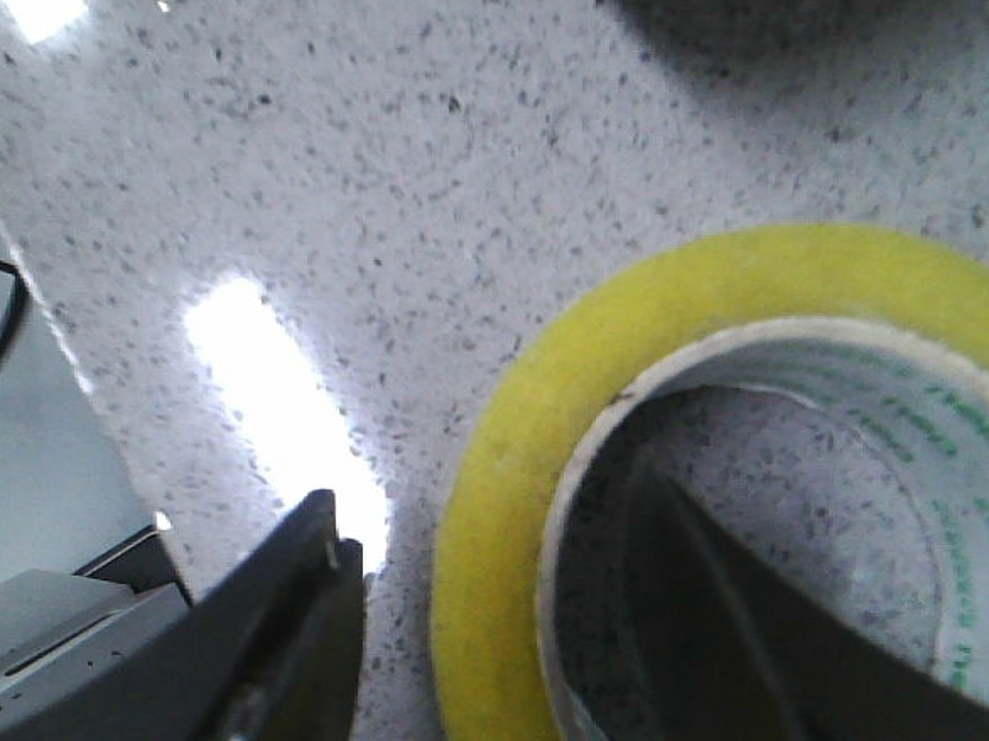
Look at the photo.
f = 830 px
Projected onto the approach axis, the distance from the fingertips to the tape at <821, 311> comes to 0.019 meters.
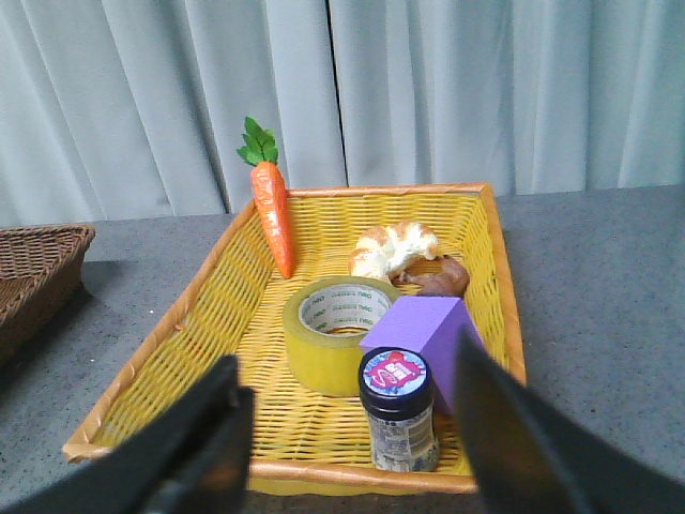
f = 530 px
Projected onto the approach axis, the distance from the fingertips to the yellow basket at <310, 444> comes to 0.218 meters.
